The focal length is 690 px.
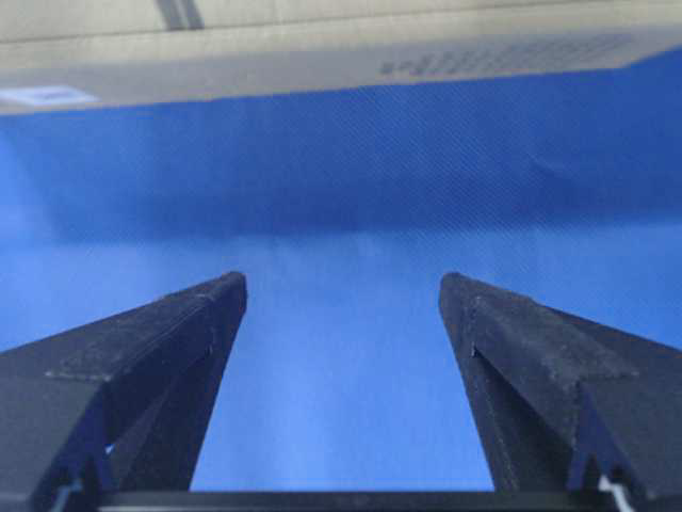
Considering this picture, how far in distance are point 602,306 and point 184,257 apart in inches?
5.61

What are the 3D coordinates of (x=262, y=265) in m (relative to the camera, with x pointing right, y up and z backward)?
(-0.025, 0.000, -0.233)

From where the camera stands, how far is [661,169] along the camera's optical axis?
0.757 feet

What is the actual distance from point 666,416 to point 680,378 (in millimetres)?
11

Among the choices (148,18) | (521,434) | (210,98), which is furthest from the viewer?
(210,98)

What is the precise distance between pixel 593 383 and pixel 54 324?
0.648 feet

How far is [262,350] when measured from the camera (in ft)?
0.78

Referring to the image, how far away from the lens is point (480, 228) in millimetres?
232

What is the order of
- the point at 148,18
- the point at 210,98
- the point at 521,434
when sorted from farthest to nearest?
the point at 210,98, the point at 148,18, the point at 521,434

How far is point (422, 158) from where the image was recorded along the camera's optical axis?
22.9 centimetres

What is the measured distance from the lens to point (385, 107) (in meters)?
0.23

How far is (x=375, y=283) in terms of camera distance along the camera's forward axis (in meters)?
0.23

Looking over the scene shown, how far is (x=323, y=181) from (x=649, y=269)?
0.11m

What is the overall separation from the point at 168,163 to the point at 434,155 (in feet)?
0.29

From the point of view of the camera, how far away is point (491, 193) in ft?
0.76

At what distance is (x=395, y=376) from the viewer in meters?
0.24

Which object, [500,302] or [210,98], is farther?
[210,98]

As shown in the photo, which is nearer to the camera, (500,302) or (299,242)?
(500,302)

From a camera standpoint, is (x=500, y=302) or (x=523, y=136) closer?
(x=500, y=302)

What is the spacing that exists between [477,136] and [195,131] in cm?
9.3

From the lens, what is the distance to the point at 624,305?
0.24m

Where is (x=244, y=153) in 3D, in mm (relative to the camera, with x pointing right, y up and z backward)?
(-30, 37, -228)

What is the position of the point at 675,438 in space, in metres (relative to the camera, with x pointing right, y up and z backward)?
(0.035, -0.018, -0.072)
